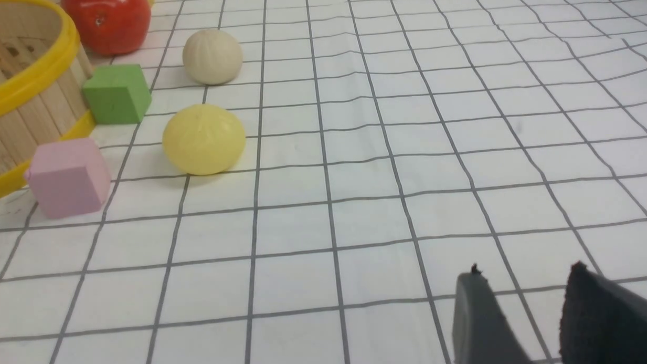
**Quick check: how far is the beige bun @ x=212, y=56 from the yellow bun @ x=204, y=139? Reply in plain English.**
A string stretched from the beige bun @ x=212, y=56 to the yellow bun @ x=204, y=139 would measure 12.7 cm.

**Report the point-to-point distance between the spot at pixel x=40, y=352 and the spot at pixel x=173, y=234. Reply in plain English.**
The real-world distance between the spot at pixel x=40, y=352 and the spot at pixel x=173, y=234 is approximately 9.3 cm.

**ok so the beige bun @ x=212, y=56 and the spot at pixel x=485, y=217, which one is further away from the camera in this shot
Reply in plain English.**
For the beige bun @ x=212, y=56 versus the spot at pixel x=485, y=217, the deeper object is the beige bun @ x=212, y=56.

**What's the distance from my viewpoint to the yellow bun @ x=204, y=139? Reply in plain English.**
The photo places the yellow bun @ x=204, y=139 at a depth of 32.0 cm.

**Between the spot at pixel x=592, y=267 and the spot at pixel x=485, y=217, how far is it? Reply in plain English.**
The spot at pixel x=485, y=217 and the spot at pixel x=592, y=267 sit about 6.5 cm from each other.

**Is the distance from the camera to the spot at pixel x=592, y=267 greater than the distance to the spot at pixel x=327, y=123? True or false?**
False.

